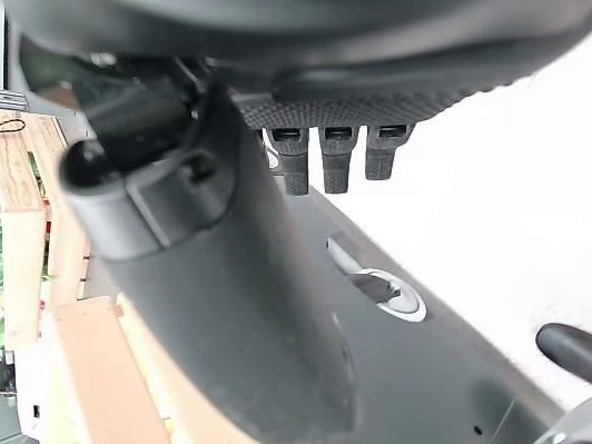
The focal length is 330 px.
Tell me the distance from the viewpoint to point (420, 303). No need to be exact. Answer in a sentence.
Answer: The camera depth at point (420, 303) is 22in.
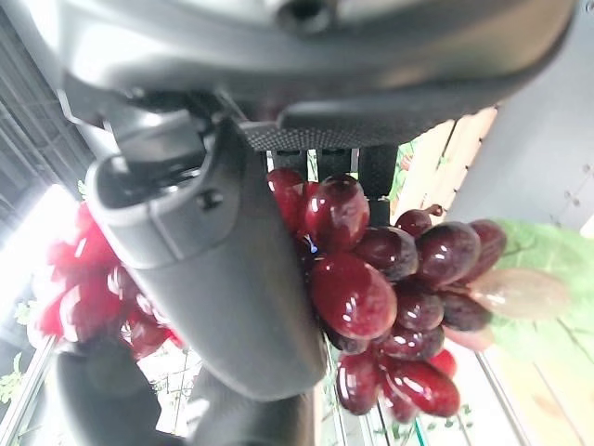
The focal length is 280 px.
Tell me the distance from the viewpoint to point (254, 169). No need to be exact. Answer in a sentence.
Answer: The camera depth at point (254, 169) is 2in.
